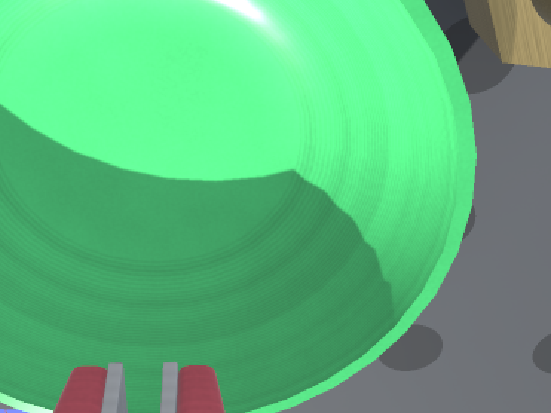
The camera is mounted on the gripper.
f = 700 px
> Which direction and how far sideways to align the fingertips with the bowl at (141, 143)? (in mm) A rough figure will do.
Left by 5mm.
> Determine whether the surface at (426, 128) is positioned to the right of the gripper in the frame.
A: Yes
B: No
A
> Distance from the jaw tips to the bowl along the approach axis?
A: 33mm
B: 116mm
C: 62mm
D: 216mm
C
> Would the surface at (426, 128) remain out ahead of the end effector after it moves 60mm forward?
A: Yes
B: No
B
